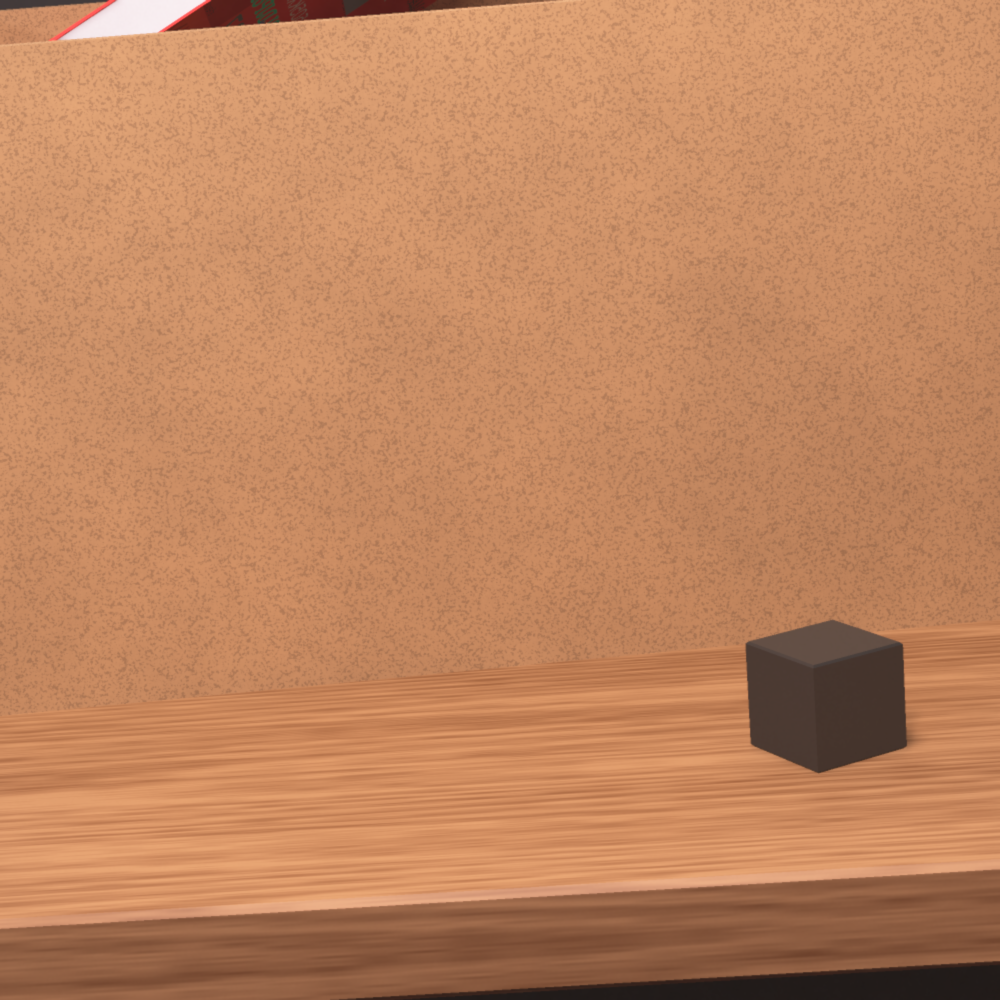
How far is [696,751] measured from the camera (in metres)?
0.774

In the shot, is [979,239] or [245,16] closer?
[979,239]

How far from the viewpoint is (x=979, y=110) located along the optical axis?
2.755 feet

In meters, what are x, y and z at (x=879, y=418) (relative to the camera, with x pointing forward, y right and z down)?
(0.861, 0.128, -0.027)

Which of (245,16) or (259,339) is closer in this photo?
(259,339)

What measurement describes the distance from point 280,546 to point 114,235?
0.382ft

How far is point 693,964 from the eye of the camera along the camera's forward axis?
0.683 meters

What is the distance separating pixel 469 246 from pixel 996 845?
27.2cm

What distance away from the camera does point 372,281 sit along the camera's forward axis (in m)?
0.836

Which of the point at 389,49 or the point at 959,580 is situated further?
the point at 959,580

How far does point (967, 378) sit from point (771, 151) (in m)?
0.103

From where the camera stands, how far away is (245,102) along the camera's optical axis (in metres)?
0.819

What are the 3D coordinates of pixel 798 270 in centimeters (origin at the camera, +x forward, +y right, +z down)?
(84.7, 9.9, -7.6)

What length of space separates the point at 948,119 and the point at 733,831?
10.47 inches

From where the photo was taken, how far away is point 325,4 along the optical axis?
989 mm

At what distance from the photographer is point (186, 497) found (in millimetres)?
847

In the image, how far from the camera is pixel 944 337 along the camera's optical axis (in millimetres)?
857
